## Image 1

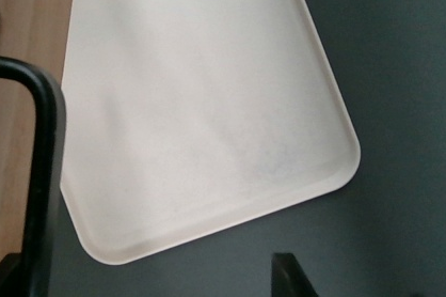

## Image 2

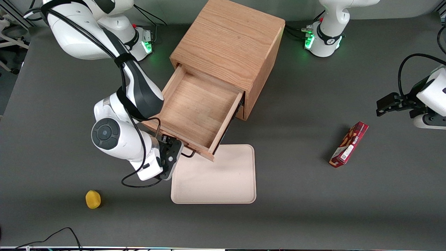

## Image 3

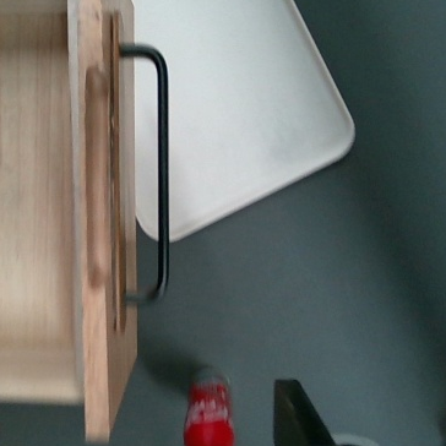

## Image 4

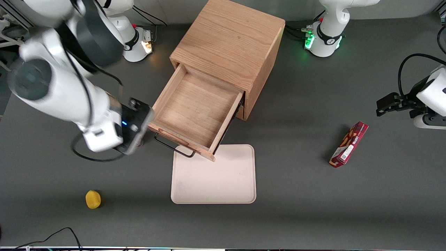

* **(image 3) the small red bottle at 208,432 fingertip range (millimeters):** 350
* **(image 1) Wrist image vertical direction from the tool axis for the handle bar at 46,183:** up
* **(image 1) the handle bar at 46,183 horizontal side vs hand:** left
